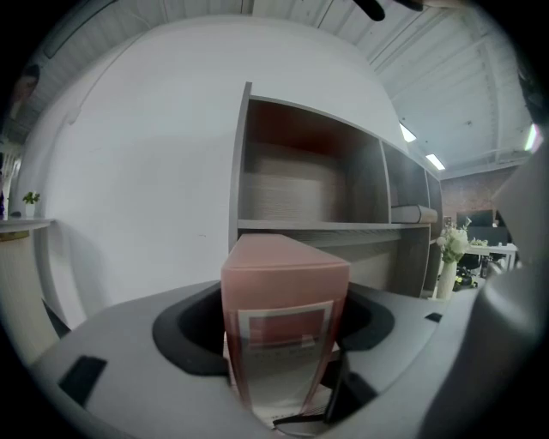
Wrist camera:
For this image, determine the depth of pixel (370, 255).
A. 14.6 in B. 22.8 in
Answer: A
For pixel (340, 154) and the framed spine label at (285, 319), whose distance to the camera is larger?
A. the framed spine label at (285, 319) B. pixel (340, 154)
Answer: B
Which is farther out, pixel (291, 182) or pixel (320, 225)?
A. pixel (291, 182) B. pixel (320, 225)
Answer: A
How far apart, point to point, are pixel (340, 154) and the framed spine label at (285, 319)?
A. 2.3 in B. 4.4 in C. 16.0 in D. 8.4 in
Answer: C
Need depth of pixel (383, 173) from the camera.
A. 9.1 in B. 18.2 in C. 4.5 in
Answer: A
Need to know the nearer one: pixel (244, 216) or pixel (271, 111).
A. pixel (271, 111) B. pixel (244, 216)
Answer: A
